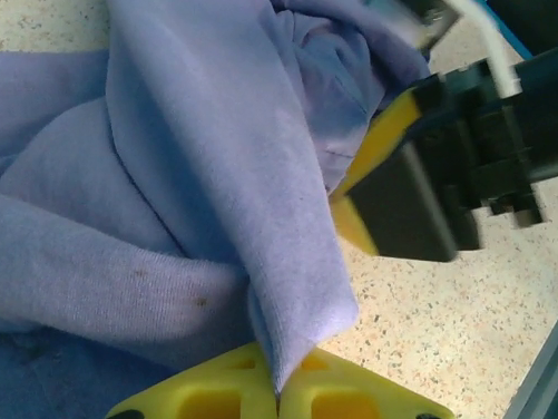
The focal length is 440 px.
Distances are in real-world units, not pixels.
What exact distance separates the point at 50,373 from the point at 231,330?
0.079 metres

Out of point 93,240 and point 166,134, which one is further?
point 166,134

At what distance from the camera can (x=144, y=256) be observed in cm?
11.4

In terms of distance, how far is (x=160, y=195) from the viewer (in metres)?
0.146

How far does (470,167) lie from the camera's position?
0.176 metres

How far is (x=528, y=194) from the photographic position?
17.7 cm

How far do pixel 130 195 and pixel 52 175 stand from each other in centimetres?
3.6

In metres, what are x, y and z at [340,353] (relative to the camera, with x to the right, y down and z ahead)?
(0.034, 0.080, 0.242)

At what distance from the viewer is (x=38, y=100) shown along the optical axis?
0.225m

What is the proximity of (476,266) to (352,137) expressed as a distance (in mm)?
147

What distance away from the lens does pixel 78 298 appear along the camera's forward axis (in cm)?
11.2

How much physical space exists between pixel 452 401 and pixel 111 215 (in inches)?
8.94

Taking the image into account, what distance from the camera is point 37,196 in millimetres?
162

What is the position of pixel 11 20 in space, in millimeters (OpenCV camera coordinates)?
(-157, -111, 249)

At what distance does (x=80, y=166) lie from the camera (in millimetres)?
163

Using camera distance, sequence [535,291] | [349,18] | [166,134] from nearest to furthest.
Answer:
[166,134], [349,18], [535,291]

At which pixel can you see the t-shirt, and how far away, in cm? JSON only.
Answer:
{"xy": [174, 163], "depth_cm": 14.6}

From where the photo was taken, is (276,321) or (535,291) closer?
(276,321)
